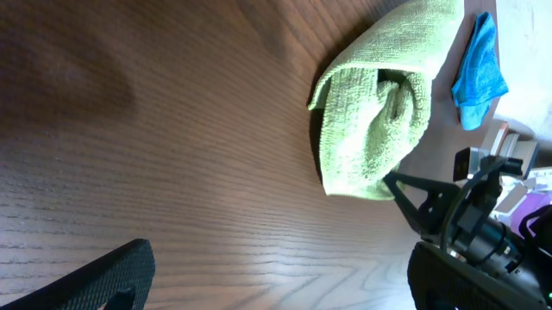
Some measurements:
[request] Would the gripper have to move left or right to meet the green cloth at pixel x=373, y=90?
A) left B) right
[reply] B
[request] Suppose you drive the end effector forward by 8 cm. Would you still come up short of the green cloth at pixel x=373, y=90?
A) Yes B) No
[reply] A
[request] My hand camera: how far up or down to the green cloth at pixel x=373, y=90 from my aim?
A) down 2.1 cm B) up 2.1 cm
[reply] B
